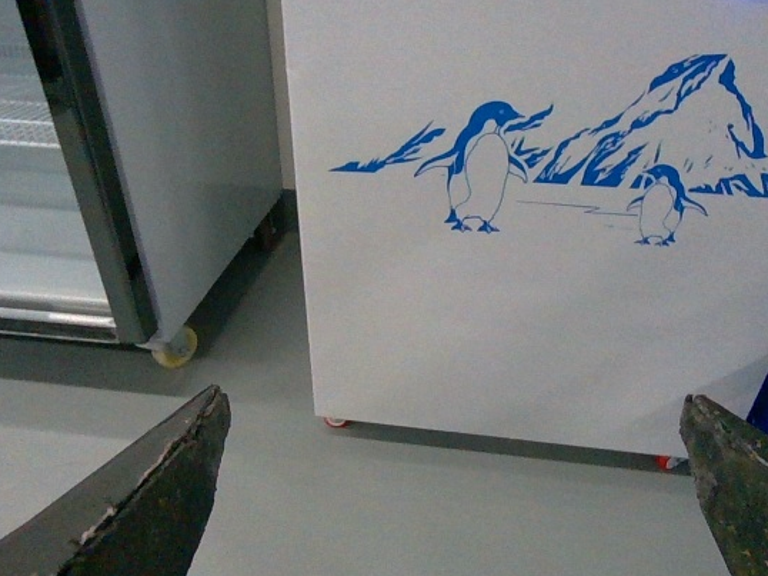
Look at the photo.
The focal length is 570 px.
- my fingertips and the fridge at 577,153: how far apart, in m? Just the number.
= 0.447
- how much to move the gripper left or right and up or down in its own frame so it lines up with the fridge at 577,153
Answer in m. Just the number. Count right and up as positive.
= (0.145, -0.076)
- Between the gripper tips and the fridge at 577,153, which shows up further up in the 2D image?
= the fridge at 577,153
